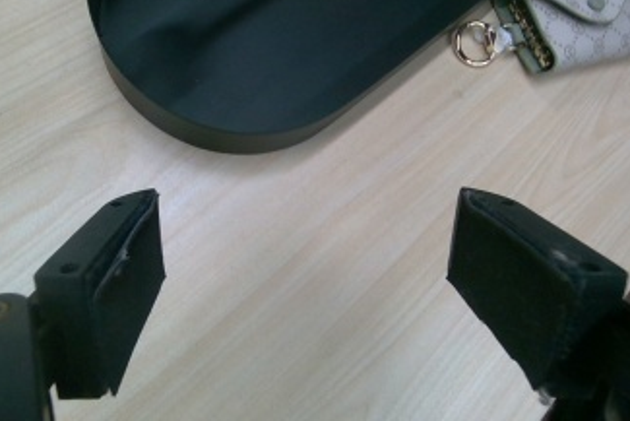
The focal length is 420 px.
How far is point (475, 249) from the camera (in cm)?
8.9
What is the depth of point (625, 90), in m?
0.28
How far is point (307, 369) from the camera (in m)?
0.20
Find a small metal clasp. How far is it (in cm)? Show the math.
Pixel: (475, 26)
Edges: (454, 44), (495, 44)
Apparent span = 495 - 454 = 41 px
True span ≈ 2.7 cm
Distance = focal length × true span / apparent span = 420 × 2.7 / 41 = 27.7 cm
